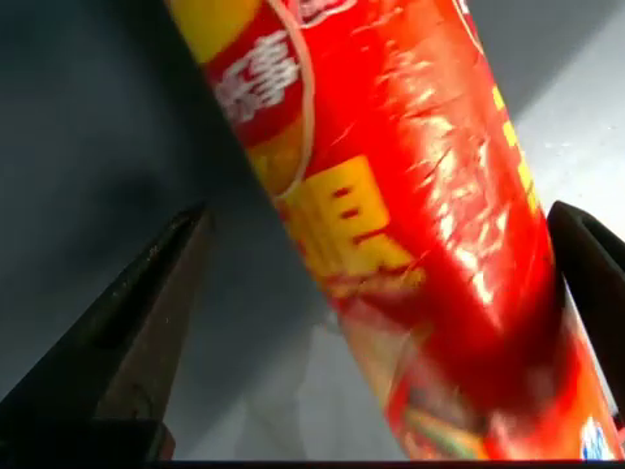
- z offset the spot at pixel (344, 374) from the spot at pixel (615, 328): 8 cm
- estimated depth of the spot at pixel (143, 224): 15 cm
- range to the spot at pixel (352, 424): 17 cm
